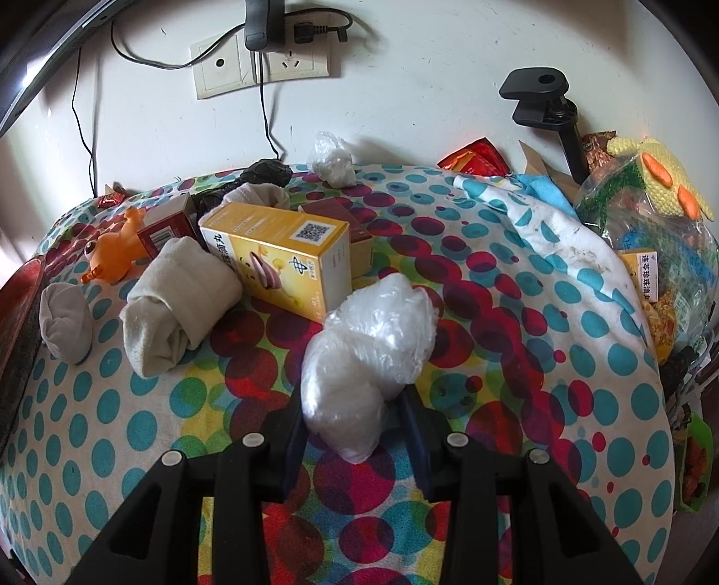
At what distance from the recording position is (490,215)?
0.24m

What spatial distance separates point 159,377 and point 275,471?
11.4cm

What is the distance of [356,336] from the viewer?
0.337ft

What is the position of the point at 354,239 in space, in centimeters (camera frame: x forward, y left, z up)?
(16.3, 0.3, 3.1)

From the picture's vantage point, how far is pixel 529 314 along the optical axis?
15.9cm

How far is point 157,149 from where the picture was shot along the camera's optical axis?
11.48 inches

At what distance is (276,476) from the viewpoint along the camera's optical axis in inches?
2.44

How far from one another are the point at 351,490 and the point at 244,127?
380 mm

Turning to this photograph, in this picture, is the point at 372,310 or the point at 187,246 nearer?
the point at 372,310

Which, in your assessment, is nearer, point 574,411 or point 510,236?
point 574,411

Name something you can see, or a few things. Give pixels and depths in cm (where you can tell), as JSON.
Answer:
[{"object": "knitted toy", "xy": [654, 179]}, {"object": "yellow box", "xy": [286, 257], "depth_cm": 12.7}, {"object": "grey sock ball", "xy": [67, 323]}, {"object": "crumpled white plastic bag", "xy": [372, 334], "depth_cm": 10.3}, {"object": "orange toy", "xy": [115, 252], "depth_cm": 16.8}, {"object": "dotted tablecloth", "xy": [495, 362], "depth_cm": 13.5}]

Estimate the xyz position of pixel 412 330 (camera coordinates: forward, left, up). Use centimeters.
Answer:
(10.0, -1.9, -1.4)

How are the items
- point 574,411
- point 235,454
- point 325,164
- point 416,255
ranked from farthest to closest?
1. point 325,164
2. point 416,255
3. point 574,411
4. point 235,454

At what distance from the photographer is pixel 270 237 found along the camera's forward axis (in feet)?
0.43

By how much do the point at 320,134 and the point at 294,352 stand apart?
247 mm

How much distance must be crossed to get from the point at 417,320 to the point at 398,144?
0.937ft

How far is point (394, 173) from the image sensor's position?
0.996 feet

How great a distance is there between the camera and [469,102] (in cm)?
25.8
